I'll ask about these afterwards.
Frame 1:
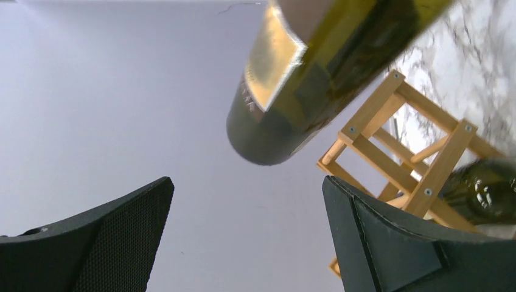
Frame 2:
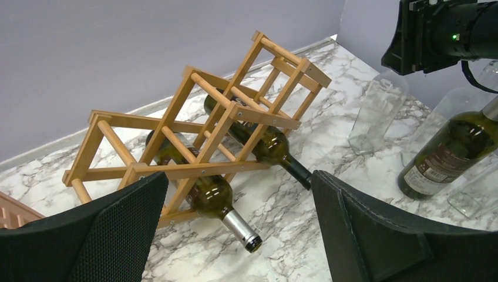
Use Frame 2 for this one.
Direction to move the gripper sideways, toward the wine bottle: right.
